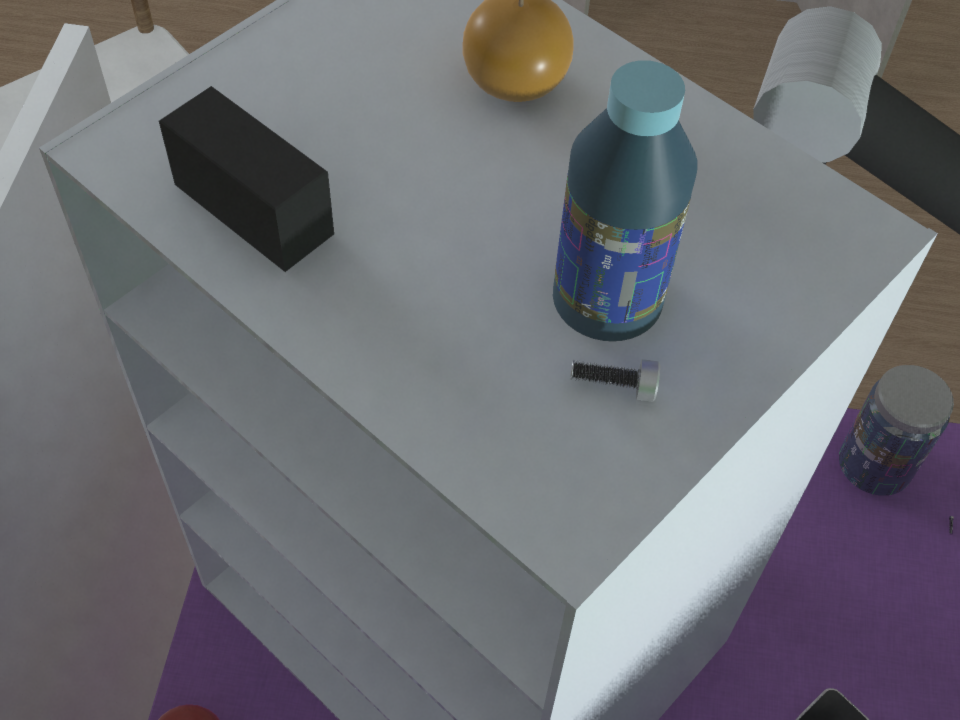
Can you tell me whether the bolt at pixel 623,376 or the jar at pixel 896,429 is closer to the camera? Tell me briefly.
The nearer one is the bolt.

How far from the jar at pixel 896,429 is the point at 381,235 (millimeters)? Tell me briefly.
It comes to 645 millimetres.

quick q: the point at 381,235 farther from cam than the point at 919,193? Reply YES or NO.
NO

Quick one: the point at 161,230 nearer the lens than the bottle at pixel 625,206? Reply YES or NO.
NO

